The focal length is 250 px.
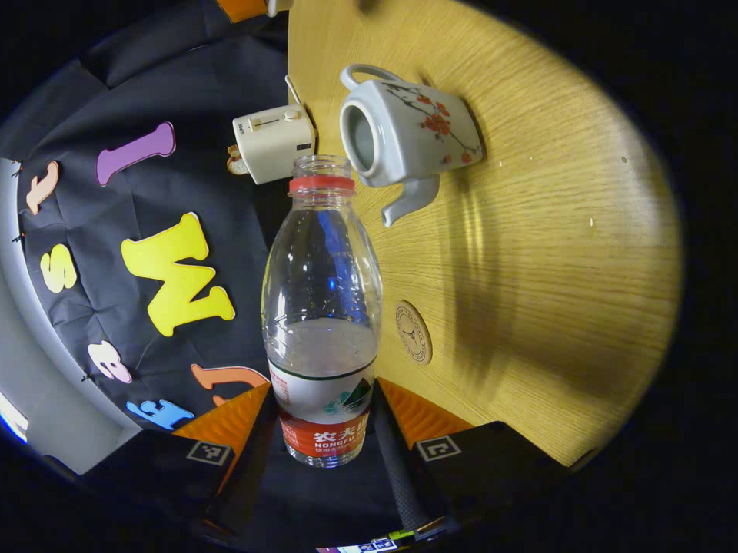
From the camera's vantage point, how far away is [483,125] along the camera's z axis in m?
0.10

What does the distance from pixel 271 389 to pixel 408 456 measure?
0.300ft

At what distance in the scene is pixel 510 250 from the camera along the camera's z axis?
0.405 ft

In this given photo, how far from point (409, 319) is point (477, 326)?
0.406 ft

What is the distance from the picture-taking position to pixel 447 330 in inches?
8.52

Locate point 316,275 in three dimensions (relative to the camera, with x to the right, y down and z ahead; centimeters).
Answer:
(-2.0, -0.1, 9.2)

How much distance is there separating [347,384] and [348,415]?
25 millimetres

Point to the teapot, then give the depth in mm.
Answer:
[407, 130], 81 mm

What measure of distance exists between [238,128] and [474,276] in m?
0.44

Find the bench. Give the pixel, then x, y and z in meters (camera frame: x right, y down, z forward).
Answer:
(527,254), at (0.086, -0.013, 0.111)

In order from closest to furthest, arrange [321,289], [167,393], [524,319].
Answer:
[321,289] → [524,319] → [167,393]

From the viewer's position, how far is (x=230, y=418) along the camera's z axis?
0.08 m

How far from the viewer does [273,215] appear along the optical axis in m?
0.56

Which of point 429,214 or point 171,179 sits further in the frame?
point 171,179

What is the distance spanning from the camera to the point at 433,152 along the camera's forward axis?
9.0 centimetres

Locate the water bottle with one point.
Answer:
[322,307]

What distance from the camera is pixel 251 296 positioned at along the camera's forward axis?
576 mm

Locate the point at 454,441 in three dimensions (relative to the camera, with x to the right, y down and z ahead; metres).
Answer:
(0.035, 0.068, 0.067)

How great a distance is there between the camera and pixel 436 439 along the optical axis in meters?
0.07

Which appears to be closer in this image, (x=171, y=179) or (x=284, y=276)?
(x=284, y=276)
